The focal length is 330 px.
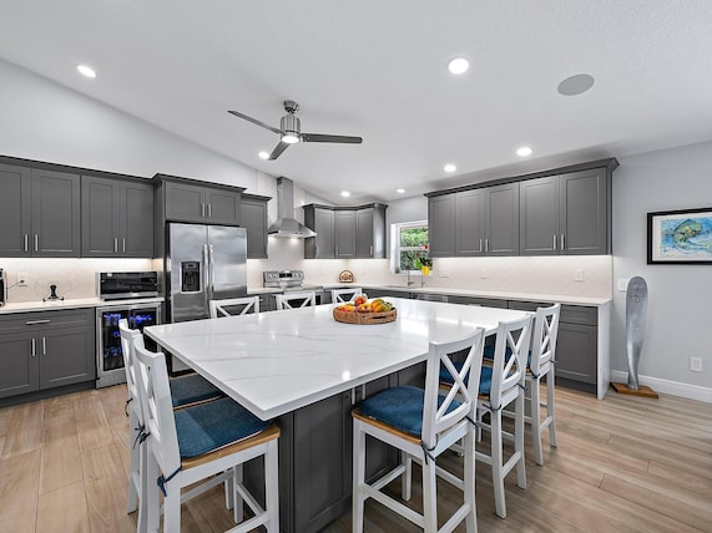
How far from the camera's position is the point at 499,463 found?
5.77 ft

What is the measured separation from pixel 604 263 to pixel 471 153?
190 cm

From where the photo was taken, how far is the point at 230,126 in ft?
13.5

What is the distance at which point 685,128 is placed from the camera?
3045 mm

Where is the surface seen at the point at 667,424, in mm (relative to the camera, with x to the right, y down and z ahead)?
(2550, 1292, 2790)

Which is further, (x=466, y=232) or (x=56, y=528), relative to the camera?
(x=466, y=232)

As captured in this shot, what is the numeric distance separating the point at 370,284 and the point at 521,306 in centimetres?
290

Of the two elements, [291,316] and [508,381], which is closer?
[508,381]

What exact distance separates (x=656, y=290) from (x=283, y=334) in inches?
149

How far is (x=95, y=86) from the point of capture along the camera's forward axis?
12.2ft

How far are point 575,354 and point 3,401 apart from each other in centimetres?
552

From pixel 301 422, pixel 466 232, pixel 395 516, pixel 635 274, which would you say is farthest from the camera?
pixel 466 232

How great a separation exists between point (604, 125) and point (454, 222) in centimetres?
197

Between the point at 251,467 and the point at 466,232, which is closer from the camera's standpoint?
the point at 251,467

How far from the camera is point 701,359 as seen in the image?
128 inches

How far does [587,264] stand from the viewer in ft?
12.7

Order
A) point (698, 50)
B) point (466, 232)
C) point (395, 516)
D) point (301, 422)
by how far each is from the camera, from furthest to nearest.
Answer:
1. point (466, 232)
2. point (698, 50)
3. point (395, 516)
4. point (301, 422)

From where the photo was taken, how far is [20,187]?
10.9 feet

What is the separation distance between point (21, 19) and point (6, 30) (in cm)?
35

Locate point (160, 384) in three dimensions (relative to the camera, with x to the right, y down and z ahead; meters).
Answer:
(-0.64, 0.39, 1.08)

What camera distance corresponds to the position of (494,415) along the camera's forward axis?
178 centimetres

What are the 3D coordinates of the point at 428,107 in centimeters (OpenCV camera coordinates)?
(67, -149, 315)

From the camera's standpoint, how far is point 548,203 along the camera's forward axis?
152 inches
